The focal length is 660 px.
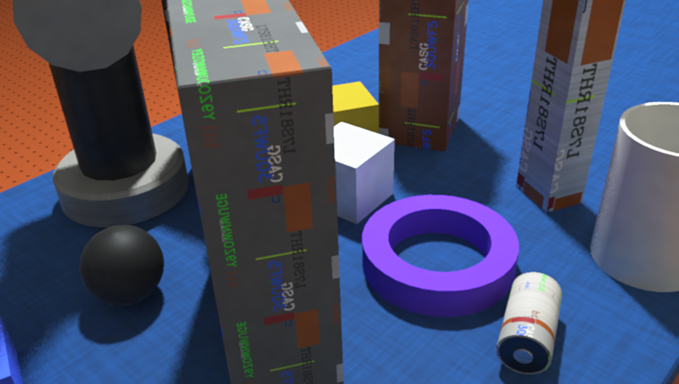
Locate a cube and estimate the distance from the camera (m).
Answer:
(362, 170), 0.523 m

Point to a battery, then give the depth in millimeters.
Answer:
(530, 324), 400 millimeters

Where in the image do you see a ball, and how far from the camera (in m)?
[122,265], 0.438 m

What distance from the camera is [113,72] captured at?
0.502m

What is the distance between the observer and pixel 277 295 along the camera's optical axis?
0.335 meters

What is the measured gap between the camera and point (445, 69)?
1.939 feet

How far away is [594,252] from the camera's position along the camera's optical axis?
496 mm

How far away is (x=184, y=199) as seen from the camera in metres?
0.582

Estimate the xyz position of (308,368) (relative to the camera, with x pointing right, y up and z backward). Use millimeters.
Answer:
(-17, -100, -370)

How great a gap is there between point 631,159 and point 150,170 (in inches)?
14.73

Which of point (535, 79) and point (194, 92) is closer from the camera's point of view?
point (194, 92)

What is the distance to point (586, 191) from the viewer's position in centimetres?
57.4

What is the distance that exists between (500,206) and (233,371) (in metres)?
0.295

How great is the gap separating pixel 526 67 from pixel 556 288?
43.3 cm

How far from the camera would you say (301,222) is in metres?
0.313

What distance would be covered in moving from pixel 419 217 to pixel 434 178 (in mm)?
89

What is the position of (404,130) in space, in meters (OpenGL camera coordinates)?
(0.064, 0.060, -0.639)

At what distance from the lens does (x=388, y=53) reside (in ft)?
1.971

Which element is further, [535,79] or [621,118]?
[535,79]

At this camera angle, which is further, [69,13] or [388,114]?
[388,114]
